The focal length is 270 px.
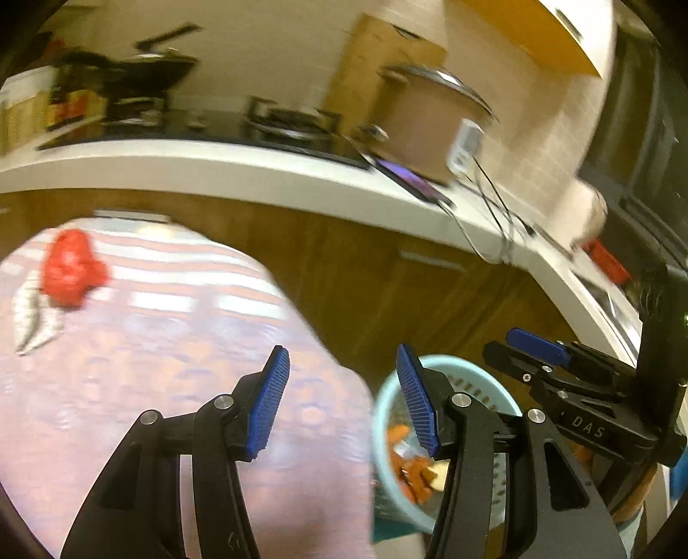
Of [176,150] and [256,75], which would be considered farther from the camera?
[256,75]

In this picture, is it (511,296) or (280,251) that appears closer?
(280,251)

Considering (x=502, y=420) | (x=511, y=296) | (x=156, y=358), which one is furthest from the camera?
(x=511, y=296)

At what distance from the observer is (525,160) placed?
2.560ft

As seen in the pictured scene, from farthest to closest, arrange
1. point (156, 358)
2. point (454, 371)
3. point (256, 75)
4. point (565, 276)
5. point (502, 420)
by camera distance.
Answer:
point (256, 75), point (565, 276), point (454, 371), point (156, 358), point (502, 420)

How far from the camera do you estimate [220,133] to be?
33.9cm

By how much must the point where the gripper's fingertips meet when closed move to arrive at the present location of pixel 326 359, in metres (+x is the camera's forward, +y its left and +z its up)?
(0.120, 0.017, -0.037)

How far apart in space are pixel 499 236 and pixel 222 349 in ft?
1.46

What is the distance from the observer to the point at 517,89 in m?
0.67

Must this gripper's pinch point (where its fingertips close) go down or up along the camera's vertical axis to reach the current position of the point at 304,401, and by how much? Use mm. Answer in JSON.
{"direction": "down", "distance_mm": 63}

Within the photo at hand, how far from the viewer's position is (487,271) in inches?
19.11

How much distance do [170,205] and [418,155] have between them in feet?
1.51

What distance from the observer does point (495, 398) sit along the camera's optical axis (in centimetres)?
35.3

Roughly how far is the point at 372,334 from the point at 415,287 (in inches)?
5.75

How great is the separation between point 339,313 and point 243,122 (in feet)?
1.53

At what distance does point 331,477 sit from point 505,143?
1.22 meters

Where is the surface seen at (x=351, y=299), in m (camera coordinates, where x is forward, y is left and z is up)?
(0.481, -0.013, -0.027)

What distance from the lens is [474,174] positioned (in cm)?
91.4

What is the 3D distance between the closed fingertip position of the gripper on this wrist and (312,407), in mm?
105

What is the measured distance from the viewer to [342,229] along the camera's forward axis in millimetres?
379

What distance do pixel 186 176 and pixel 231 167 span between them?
0.06 m

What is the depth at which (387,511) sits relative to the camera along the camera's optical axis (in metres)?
0.20

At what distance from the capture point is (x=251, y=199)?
1.022ft

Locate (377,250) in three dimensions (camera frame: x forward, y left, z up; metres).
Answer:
(0.416, -0.053, 0.054)

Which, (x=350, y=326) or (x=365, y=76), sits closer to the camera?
(x=350, y=326)

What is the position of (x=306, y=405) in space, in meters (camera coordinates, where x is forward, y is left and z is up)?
(0.205, 0.032, -0.101)

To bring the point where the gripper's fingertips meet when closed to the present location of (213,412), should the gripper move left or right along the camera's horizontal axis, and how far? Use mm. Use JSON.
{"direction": "left", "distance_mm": 39}
